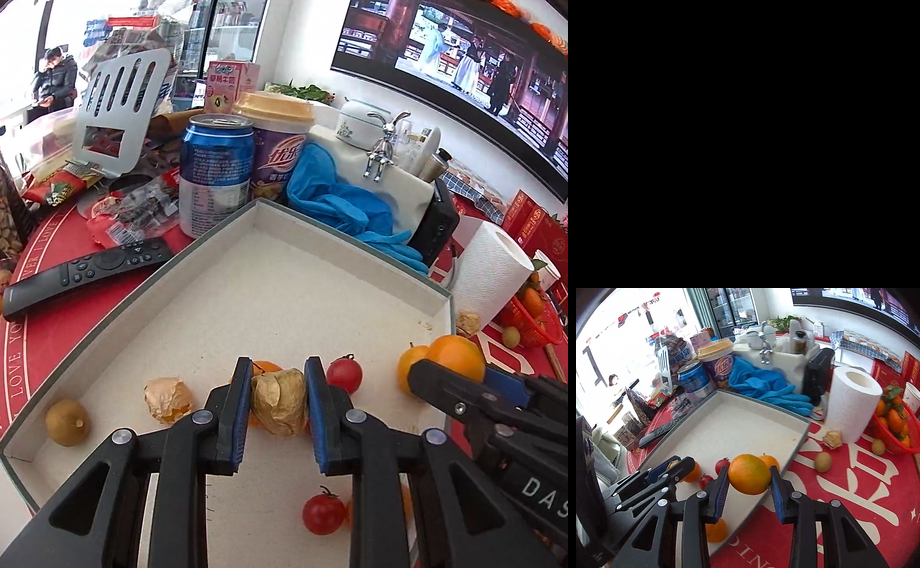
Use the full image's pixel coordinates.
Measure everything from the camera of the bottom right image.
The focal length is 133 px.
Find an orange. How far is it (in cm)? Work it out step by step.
Pixel: (749, 474)
Endpoints: (743, 494), (756, 456)
Apparent span = √((756 − 743)² + (494 − 456)²) = 40 px
Physical span ≈ 3.2 cm
Depth = focal length × physical span / apparent span = 133 × 3.2 / 40 = 10.6 cm
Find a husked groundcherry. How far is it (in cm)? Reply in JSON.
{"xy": [833, 439], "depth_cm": 16.1}
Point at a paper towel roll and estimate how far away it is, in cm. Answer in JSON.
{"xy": [852, 404], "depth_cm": 12.5}
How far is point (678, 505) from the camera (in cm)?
7.0
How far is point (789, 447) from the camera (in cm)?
18.9
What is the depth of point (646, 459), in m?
0.195
